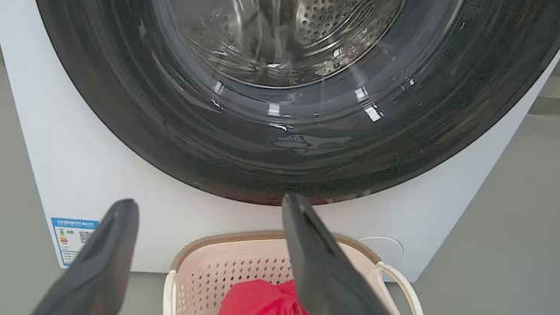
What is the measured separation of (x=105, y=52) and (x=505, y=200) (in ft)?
2.897

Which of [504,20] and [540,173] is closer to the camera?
[504,20]

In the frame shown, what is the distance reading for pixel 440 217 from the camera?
0.553 meters

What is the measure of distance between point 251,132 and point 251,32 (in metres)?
0.106

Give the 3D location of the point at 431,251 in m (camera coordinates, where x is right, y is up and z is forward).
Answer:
(0.219, -0.139, 0.599)

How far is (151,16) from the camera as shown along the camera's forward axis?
1.091ft

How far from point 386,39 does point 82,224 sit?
0.435 m

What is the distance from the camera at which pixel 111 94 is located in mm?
337

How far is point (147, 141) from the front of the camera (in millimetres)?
377

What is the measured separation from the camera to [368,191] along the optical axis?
0.457m

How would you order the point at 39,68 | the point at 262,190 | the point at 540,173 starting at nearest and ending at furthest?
the point at 39,68 → the point at 262,190 → the point at 540,173

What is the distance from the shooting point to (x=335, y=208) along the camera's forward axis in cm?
51.7

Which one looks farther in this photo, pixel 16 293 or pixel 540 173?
pixel 540 173

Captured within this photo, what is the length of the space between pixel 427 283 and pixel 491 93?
0.371 metres

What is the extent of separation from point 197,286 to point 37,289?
0.223m

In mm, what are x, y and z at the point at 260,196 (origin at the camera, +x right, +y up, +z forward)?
(-25, -47, 444)

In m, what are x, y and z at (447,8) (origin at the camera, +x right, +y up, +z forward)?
(0.157, 0.141, 0.375)

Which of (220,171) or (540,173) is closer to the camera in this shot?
(220,171)

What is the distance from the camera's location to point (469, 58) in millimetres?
381

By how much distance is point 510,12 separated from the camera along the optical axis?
1.166 feet

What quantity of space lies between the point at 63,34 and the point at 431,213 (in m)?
0.498

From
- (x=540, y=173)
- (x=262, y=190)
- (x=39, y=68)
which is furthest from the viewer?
(x=540, y=173)

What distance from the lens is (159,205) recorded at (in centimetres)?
46.7
